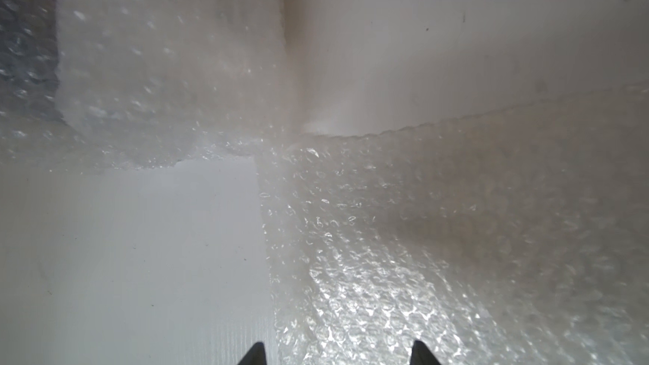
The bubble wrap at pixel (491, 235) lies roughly nine centimetres from the fingertips.
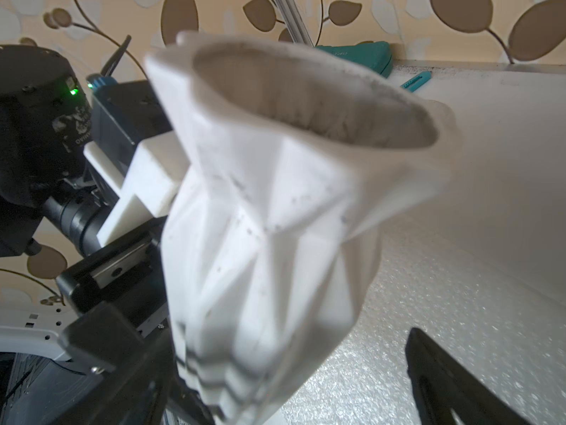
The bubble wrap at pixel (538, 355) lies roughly twenty-eight centimetres from the fingertips.
